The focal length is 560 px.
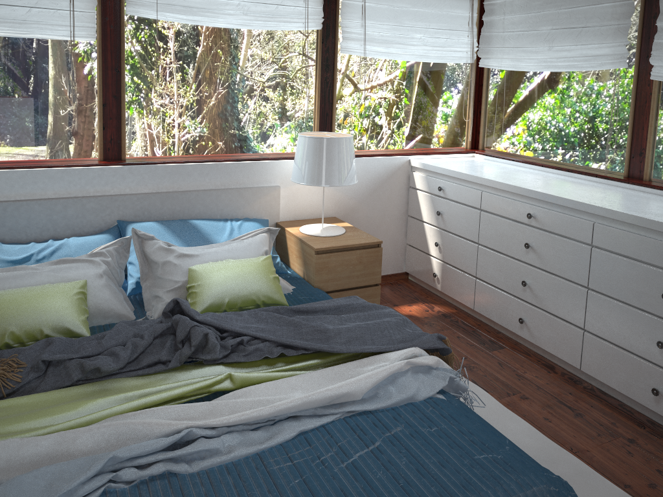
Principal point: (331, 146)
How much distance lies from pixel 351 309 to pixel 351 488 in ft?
3.12

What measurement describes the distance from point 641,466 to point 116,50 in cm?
316

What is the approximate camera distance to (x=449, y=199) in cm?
368

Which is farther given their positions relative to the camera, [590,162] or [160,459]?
[590,162]

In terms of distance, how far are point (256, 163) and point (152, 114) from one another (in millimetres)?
682

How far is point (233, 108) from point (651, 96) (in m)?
2.44

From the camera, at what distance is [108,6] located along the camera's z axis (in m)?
3.16

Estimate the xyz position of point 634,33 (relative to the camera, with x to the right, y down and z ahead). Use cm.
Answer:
(174, -65, 324)

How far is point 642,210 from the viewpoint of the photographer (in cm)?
259

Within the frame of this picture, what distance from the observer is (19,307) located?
2.29m

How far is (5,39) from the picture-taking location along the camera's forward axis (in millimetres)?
2963

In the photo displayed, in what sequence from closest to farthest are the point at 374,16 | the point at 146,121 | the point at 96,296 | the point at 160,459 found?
the point at 160,459, the point at 96,296, the point at 146,121, the point at 374,16

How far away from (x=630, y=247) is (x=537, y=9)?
6.09 feet

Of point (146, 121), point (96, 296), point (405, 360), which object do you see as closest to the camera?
point (405, 360)

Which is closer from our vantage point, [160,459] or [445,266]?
[160,459]

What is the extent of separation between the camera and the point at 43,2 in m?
2.99

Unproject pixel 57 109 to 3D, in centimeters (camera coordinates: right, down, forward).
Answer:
(-151, -20, 311)

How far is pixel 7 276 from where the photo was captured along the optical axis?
250 centimetres

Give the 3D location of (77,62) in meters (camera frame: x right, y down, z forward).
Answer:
(-1.41, -0.46, 3.13)

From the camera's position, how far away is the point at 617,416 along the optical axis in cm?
249

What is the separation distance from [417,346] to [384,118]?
2121mm

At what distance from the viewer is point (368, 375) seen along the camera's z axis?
6.42ft
